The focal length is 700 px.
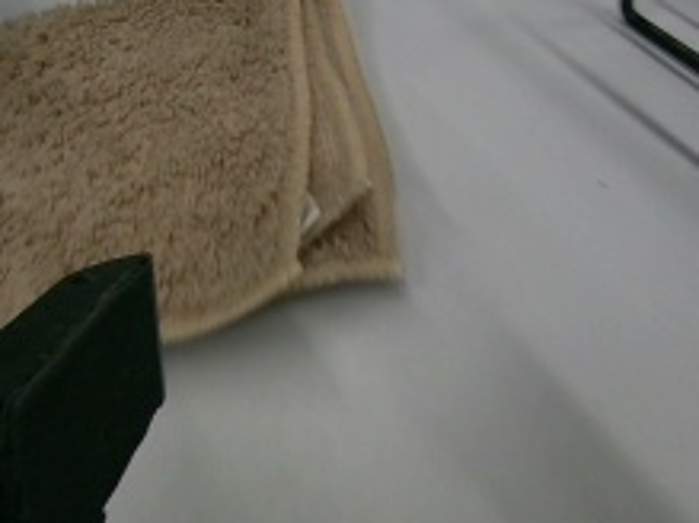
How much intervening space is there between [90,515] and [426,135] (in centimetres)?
14.7

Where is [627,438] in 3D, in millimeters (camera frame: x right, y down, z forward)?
(60, 38, 147)

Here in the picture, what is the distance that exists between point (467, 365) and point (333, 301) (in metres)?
0.04

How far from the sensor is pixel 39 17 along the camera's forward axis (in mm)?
234

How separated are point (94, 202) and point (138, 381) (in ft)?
0.36

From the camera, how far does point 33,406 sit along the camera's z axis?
69 mm

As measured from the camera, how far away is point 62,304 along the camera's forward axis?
0.09 metres

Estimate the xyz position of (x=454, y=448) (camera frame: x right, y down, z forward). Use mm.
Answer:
(23, 41, 153)

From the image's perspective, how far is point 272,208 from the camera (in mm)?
173

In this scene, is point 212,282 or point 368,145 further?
point 368,145

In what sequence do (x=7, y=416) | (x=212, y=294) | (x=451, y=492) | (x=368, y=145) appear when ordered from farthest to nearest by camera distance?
1. (x=368, y=145)
2. (x=212, y=294)
3. (x=451, y=492)
4. (x=7, y=416)

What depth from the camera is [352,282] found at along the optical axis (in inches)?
7.10

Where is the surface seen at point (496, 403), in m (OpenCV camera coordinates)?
(0.033, 0.032, 0.157)

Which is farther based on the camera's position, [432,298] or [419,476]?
[432,298]

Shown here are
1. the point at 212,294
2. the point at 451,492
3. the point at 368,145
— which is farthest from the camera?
the point at 368,145

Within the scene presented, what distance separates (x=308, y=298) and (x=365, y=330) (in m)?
0.02

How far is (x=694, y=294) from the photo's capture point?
160mm

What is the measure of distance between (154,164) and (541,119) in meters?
0.11

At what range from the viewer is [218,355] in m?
0.18

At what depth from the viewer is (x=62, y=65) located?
0.22 m

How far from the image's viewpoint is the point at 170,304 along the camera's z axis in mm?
171

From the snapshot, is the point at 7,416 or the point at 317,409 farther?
the point at 317,409

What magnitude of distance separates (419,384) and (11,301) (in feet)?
0.34
